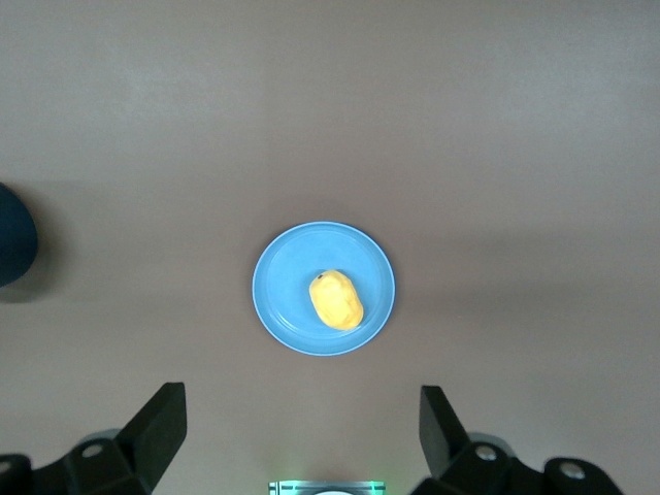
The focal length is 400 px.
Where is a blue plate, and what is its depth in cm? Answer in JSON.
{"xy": [312, 248], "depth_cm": 55.3}
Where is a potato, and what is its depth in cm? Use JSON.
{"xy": [333, 294], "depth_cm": 52.9}
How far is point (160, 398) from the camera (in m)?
0.134
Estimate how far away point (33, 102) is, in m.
0.513
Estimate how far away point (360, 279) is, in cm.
56.5
